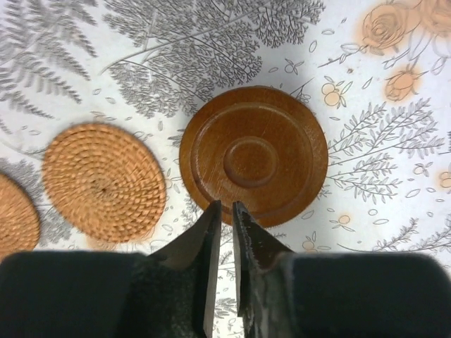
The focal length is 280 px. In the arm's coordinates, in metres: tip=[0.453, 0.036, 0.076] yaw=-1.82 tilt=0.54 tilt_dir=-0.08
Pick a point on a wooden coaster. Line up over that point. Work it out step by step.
Wooden coaster: at (254, 147)
Spot straight below the gripper: (236, 169)
Error right in the image ~ 0.014 m
Error up in the image ~ 0.017 m
Image right, in the arm's axes = (cos(yaw), sin(yaw)) = (cos(-1.82), sin(-1.82)) = (-0.247, -0.969)
Image up, in the arm's axes = (-sin(yaw), cos(yaw)) = (0.969, -0.247)
Move = error right * image right + error up * image up = 0.014 * (-0.247, -0.969) + 0.017 * (0.969, -0.247) = (0.013, -0.018) m
Goal = tip + move = (0.453, 0.036) + (0.013, -0.018) = (0.466, 0.018) m
Distance to move = sqrt(0.013**2 + (-0.018)**2) = 0.022 m
Lined up before the move (within 0.02 m)? 0.022 >= 0.02, so no
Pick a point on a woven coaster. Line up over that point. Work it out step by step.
Woven coaster: at (103, 179)
Spot straight below the gripper: (236, 169)
Error right in the image ~ -0.109 m
Error up in the image ~ -0.013 m
Image right, in the arm's axes = (cos(yaw), sin(yaw)) = (cos(-1.82), sin(-1.82)) = (-0.247, -0.969)
Image up, in the arm's axes = (-sin(yaw), cos(yaw)) = (0.969, -0.247)
Move = error right * image right + error up * image up = -0.109 * (-0.247, -0.969) + (-0.013) * (0.969, -0.247) = (0.014, 0.109) m
Goal = tip + move = (0.453, 0.036) + (0.014, 0.109) = (0.467, 0.145) m
Distance to move = sqrt(0.014**2 + 0.109**2) = 0.110 m
Lined up before the move (within 0.02 m)? 0.110 >= 0.02, so no
